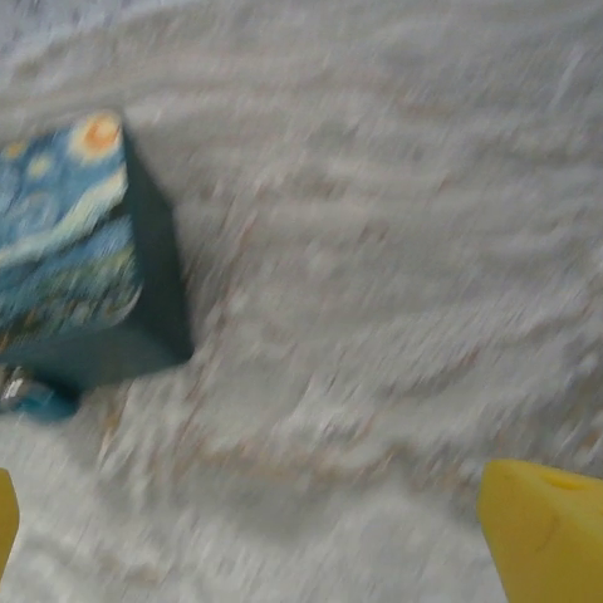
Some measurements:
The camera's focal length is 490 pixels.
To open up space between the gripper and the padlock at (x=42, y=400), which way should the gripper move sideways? Right
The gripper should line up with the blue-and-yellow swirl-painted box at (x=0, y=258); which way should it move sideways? Left
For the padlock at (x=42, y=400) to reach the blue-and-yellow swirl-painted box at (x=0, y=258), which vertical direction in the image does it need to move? Up
